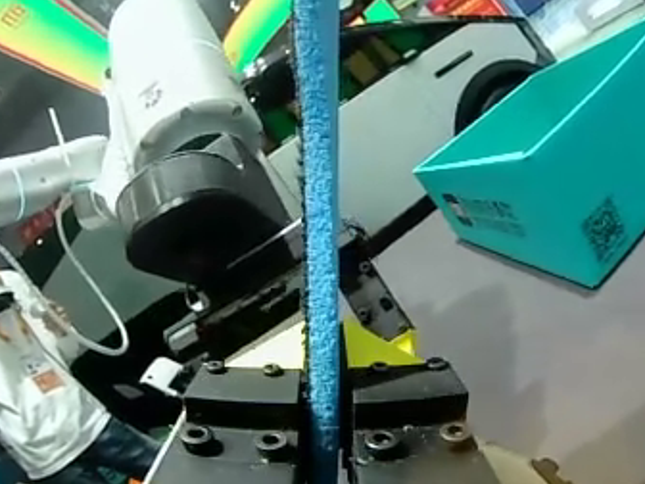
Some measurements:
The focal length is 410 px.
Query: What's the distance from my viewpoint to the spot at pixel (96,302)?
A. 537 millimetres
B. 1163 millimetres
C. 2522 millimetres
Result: C.
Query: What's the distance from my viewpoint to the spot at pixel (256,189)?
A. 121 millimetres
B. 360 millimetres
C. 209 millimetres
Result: C.
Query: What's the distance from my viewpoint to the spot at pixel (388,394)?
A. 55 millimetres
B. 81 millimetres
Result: B.
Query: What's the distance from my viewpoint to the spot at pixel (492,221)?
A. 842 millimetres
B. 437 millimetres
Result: B.
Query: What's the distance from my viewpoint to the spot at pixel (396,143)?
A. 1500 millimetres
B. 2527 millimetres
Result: B.
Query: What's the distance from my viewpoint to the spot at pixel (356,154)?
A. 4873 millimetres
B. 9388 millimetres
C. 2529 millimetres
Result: C.
